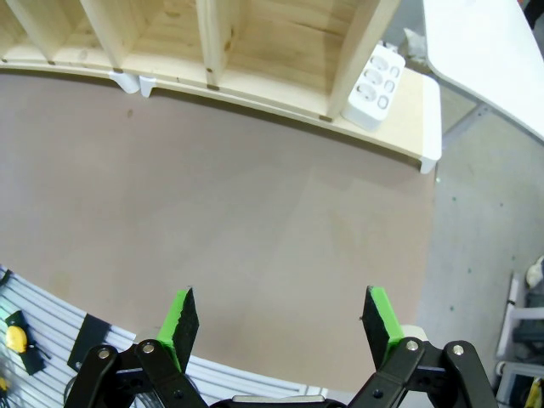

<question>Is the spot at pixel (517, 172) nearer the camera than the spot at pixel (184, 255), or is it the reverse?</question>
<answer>Should be the spot at pixel (184, 255).</answer>
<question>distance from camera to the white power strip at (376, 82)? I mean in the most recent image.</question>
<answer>It's roughly 47.2 centimeters from the lens.</answer>
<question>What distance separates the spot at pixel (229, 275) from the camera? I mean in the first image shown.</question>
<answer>That's 46.3 centimeters.</answer>
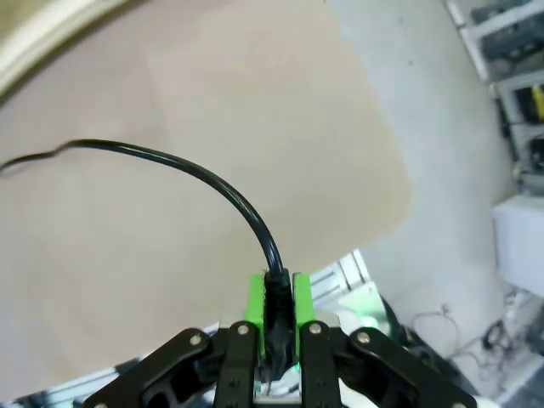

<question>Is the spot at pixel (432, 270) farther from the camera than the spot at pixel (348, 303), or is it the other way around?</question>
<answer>That would be the spot at pixel (432, 270).</answer>
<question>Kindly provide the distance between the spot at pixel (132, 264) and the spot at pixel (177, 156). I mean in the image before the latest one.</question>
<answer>They're about 19.5 centimeters apart.</answer>
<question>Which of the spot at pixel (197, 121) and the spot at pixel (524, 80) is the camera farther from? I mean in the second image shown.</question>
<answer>the spot at pixel (524, 80)</answer>
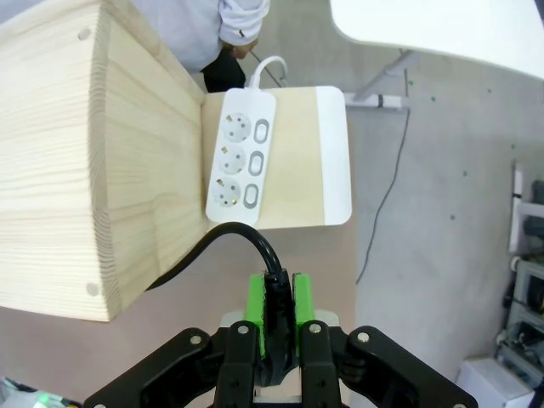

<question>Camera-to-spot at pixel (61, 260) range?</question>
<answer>Around 14.0 centimeters.</answer>
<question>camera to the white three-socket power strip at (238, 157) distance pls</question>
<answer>That's 38.4 centimeters.</answer>
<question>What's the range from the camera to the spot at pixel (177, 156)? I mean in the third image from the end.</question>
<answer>The camera is 50.3 centimeters from the spot at pixel (177, 156).</answer>
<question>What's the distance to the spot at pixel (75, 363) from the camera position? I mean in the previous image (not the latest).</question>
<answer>35.8 centimeters from the camera.</answer>
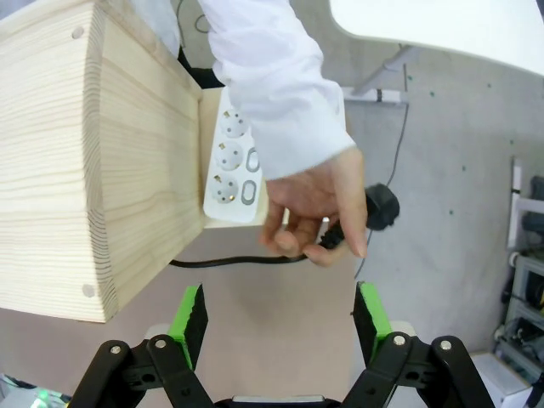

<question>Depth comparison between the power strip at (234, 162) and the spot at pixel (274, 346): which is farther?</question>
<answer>The spot at pixel (274, 346) is more distant.</answer>
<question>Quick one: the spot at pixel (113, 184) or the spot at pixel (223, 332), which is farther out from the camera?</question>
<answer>The spot at pixel (223, 332) is the more distant one.</answer>
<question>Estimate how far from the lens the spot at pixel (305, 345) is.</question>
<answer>Looks like 51.1 centimeters.</answer>
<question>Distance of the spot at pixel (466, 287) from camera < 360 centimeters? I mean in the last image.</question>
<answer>Yes</answer>
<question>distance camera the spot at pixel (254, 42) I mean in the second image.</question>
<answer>Approximately 33.8 centimeters.</answer>
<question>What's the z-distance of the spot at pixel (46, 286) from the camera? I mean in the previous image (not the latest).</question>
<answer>Maybe 14.1 centimeters.</answer>
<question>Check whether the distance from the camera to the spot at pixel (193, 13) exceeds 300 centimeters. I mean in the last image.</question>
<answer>No</answer>
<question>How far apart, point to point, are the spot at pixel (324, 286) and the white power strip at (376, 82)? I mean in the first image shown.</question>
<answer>Straight line: 34.9 centimeters.</answer>
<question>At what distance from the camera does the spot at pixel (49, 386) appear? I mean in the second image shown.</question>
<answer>The camera is 35.5 centimeters from the spot at pixel (49, 386).</answer>
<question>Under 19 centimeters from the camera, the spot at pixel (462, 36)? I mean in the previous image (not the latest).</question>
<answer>No</answer>
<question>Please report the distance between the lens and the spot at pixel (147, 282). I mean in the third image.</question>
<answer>That's 20.6 centimeters.</answer>
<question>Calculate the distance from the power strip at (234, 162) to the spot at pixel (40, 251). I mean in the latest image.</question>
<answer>approx 27.1 centimeters</answer>
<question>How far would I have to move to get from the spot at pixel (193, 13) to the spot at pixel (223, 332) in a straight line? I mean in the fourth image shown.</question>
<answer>That's roughly 130.0 centimeters.</answer>
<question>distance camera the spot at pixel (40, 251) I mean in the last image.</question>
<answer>About 13.6 centimeters from the camera.</answer>
